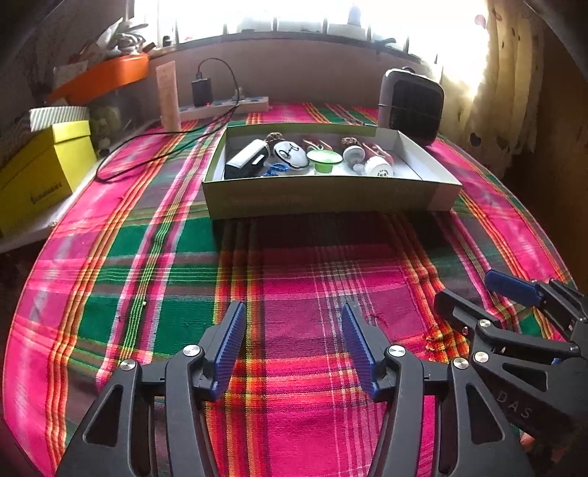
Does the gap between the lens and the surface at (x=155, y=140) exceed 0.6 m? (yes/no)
No.

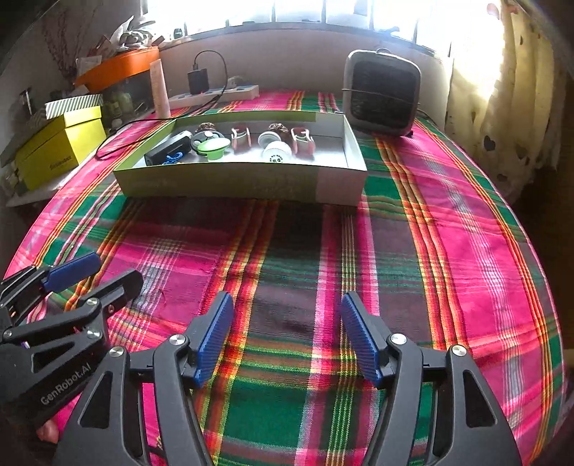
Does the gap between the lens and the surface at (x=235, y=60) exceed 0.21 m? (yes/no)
Yes.

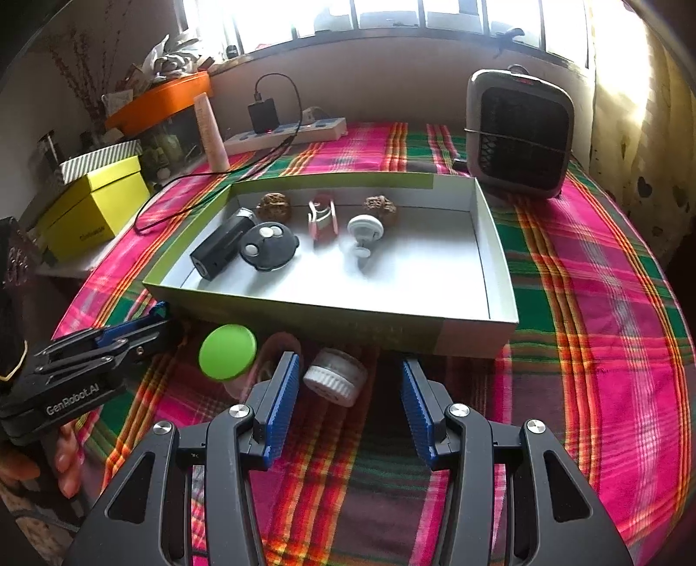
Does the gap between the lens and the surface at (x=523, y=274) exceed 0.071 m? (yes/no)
Yes.

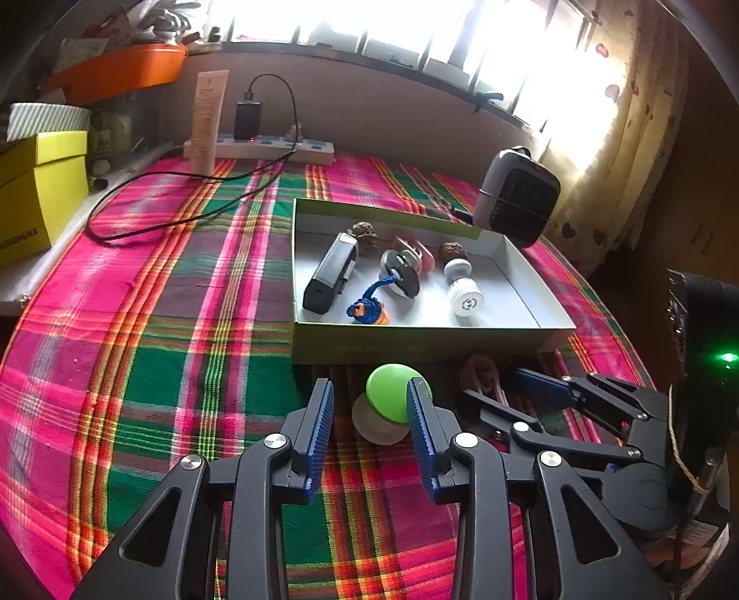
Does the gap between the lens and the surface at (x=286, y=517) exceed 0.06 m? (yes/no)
Yes.

